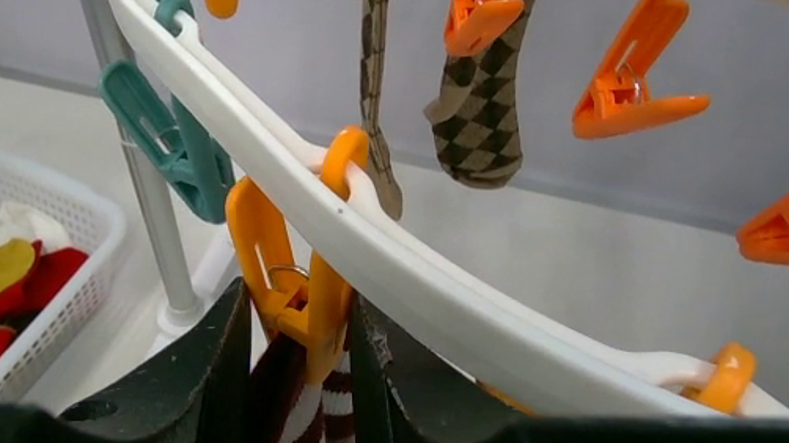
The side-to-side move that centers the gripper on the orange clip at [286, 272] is 0.3 cm to the left.
